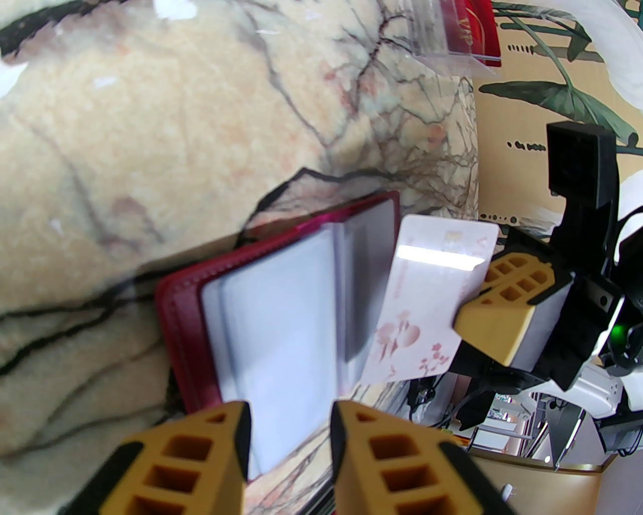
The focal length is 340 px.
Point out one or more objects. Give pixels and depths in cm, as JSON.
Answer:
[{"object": "red card", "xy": [466, 30], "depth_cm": 20.8}]

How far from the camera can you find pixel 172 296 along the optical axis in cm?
8.1

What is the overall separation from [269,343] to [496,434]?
191.17 inches

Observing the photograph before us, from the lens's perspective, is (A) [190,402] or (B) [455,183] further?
(B) [455,183]

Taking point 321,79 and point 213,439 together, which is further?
point 321,79

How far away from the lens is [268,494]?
0.462 ft

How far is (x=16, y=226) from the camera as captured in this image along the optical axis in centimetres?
5.3

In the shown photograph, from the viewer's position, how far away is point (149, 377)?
0.278 feet

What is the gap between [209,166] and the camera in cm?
9.3

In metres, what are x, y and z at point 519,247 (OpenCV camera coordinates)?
(0.137, 0.000, 0.166)

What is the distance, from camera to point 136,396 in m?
0.082

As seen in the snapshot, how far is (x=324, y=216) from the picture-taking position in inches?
5.40

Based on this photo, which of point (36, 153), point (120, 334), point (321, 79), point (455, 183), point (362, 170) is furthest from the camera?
point (455, 183)

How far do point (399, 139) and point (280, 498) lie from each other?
0.231 metres

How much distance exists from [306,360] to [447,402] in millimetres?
711

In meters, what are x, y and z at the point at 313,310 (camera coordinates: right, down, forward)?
(0.009, 0.024, 0.129)

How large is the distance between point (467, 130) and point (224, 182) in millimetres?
429

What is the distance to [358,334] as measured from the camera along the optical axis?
0.537ft
